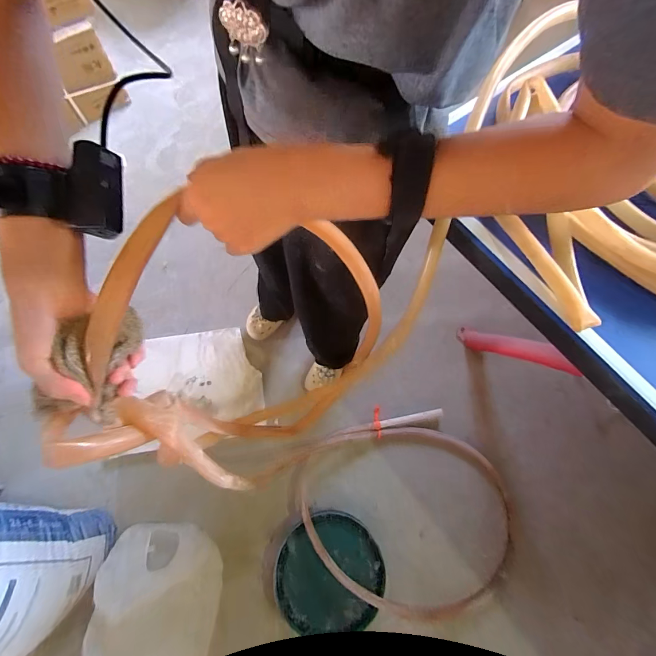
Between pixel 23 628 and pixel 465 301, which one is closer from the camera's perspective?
pixel 23 628

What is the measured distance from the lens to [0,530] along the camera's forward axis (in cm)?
76.7

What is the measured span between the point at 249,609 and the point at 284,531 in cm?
19.8

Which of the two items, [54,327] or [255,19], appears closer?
[255,19]

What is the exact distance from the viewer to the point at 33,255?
0.865ft

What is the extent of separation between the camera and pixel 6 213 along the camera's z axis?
0.257m

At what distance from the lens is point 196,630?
0.832 meters

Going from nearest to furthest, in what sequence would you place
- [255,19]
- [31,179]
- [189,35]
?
1. [255,19]
2. [31,179]
3. [189,35]

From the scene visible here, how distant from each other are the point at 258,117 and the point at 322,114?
83 millimetres

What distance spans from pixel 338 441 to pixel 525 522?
0.569 meters

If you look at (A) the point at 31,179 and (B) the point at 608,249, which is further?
(B) the point at 608,249

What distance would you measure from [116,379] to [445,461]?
105.2 centimetres

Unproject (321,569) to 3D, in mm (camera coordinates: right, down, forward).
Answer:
(-16, 657, 920)

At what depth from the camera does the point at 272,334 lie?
120.5 centimetres

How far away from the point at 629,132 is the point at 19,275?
405mm

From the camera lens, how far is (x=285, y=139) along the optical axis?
0.349m

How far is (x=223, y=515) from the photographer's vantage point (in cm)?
96.9

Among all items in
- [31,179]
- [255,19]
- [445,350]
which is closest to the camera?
[255,19]

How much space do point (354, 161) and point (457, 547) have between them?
1122 mm

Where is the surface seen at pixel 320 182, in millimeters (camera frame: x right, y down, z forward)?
(-5, -96, 223)

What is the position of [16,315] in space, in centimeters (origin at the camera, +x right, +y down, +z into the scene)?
(-24.1, -1.0, 26.2)

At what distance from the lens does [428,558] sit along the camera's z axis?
3.181 feet

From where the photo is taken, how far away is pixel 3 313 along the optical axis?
51.86 inches
